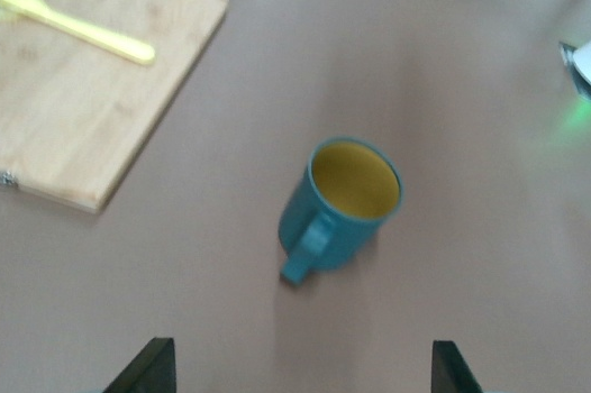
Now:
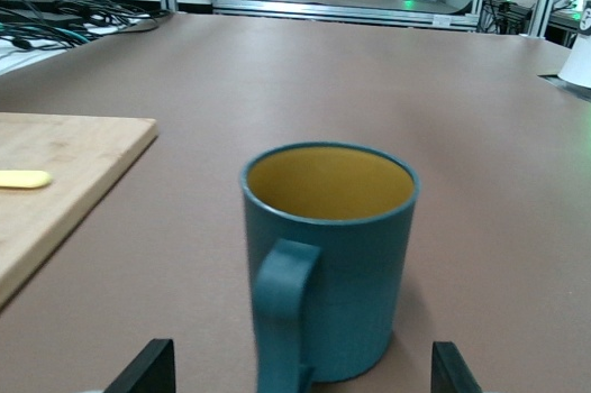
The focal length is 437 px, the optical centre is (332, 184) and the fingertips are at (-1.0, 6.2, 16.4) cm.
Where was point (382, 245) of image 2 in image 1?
[368, 230]
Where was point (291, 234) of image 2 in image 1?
[325, 211]
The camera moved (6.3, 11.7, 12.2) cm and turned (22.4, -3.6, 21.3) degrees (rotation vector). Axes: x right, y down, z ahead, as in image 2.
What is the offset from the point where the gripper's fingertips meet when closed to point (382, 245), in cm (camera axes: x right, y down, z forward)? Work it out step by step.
In image 1: (368, 230)
Lens distortion: small
Corrected for the turn = (368, 230) rotated by (-22.4, 3.6, -21.3) degrees = (452, 392)
Parallax in y = 392 - 245 = 147 px
Pixels from centre = 392 - 184 = 208 px
Depth = (focal length * move down - pixels from centre * move ahead) / parallax = (437 * 11.7 - 208 * 12.2) / 147 = (5112.9 - 2537.6) / 147 = 2575.3 / 147 = 17.5 cm
Right of the camera = (x - centre x) * depth / focal length = (382 - 332) * 17.5 / 437 = 2.0 cm
Down from the camera = (y - centre y) * depth / focal length = (245 - 184) * 17.5 / 437 = 2.4 cm
Offset = (right, down, depth) - fingertips = (2.0, 2.4, 17.5) - (-1.0, 6.2, 16.4) = (3.0, -3.8, 1.1) cm
Between the fingers? no
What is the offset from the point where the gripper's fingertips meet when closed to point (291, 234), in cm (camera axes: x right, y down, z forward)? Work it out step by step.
In image 1: (325, 211)
Lens distortion: small
Corrected for the turn = (325, 211) rotated by (-22.4, 3.6, -21.3) degrees = (398, 388)
Parallax in y = 388 - 234 = 154 px
Pixels from centre = 388 - 184 = 204 px
Depth = (focal length * move down - pixels from centre * move ahead) / parallax = (437 * 11.7 - 204 * 12.2) / 154 = (5112.9 - 2488.8) / 154 = 2624.1 / 154 = 17.0 cm
Right of the camera = (x - centre x) * depth / focal length = (291 - 332) * 17.0 / 437 = -1.6 cm
Down from the camera = (y - centre y) * depth / focal length = (234 - 184) * 17.0 / 437 = 1.9 cm
Offset = (right, down, depth) - fingertips = (-1.6, 1.9, 17.0) - (-1.0, 6.2, 16.4) = (-0.6, -4.3, 0.6) cm
Between the fingers? no
